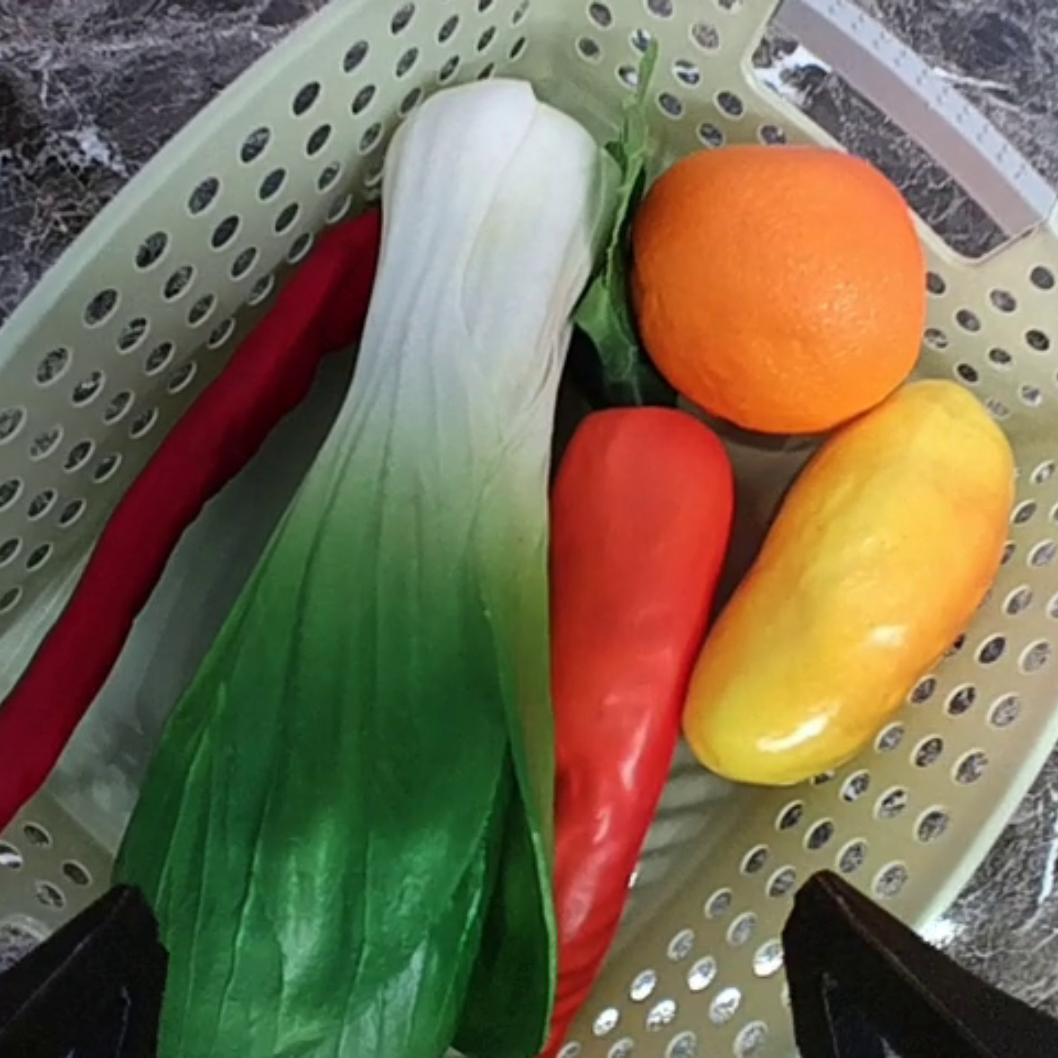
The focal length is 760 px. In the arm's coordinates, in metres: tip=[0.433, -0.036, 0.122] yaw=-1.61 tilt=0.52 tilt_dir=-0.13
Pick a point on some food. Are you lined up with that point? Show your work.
Food: pixel (779, 258)
Spot straight below the gripper: (467, 861)
Offset right in the picture ≈ 0.066 m
Offset up in the picture ≈ 0.113 m
Picture right, in the arm's axes = (cos(yaw), sin(yaw)) = (cos(-1.61), sin(-1.61)) = (-0.039, -0.999)
Picture up, in the arm's axes = (-sin(yaw), cos(yaw)) = (0.999, -0.039)
Move = offset right · picture right + offset up · picture up = 0.066 · (-0.039, -0.999) + 0.113 · (0.999, -0.039) = (0.110, -0.070) m
Target = tip + move = (0.433, -0.036) + (0.110, -0.070) = (0.543, -0.106) m
Distance to move = √(0.110² + (-0.070)²) = 0.130 m
Lined up (within 0.02 m)? 0.130 ≥ 0.02, so no
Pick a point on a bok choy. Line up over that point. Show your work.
Bok choy: pixel (338, 847)
Spot straight below the gripper: (467, 861)
Offset right in the picture ≈ -0.022 m
Offset up in the picture ≈ 0.002 m
Picture right, in the arm's axes = (cos(yaw), sin(yaw)) = (cos(-1.61), sin(-1.61)) = (-0.039, -0.999)
Picture up, in the arm's axes = (-sin(yaw), cos(yaw)) = (0.999, -0.039)
Move = offset right · picture right + offset up · picture up = -0.022 · (-0.039, -0.999) + 0.002 · (0.999, -0.039) = (0.003, 0.022) m
Target = tip + move = (0.433, -0.036) + (0.003, 0.022) = (0.436, -0.014) m
Distance to move = √(0.003² + 0.022²) = 0.022 m
Lined up already (within 0.02 m)? 0.022 ≥ 0.02, so no
